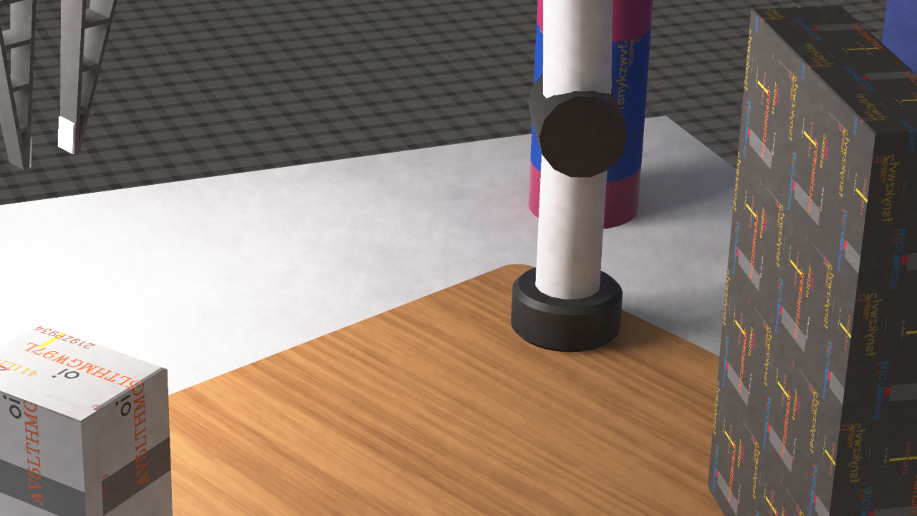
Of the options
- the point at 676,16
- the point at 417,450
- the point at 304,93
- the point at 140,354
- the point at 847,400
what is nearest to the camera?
the point at 847,400

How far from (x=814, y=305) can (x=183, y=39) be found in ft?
10.975

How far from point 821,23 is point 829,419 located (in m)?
0.222

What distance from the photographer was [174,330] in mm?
1501

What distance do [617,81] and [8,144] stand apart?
474 mm

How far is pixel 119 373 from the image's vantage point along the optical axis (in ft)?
3.615

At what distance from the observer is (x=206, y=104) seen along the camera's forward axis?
13.242ft

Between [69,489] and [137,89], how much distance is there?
3.078 metres

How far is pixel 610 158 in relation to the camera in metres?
1.428

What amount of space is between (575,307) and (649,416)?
105 millimetres

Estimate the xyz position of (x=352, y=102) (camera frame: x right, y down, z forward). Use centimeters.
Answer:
(-20.3, -29.7, 406.7)

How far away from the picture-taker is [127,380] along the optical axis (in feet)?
3.595

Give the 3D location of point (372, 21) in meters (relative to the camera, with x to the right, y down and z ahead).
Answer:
(-0.181, -0.495, 4.483)

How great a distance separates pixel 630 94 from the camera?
1.634 meters

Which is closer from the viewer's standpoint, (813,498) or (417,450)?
(813,498)

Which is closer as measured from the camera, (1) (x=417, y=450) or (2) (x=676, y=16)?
(1) (x=417, y=450)

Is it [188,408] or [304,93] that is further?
[304,93]

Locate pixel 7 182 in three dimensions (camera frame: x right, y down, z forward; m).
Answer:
(-0.777, -0.130, 3.683)

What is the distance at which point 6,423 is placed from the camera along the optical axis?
1.088m

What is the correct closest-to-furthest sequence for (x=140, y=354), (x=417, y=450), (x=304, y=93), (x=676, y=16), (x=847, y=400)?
(x=847, y=400)
(x=417, y=450)
(x=140, y=354)
(x=304, y=93)
(x=676, y=16)

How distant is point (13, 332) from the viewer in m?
1.491

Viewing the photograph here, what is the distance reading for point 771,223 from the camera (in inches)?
46.63

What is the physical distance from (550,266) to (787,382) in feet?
1.085
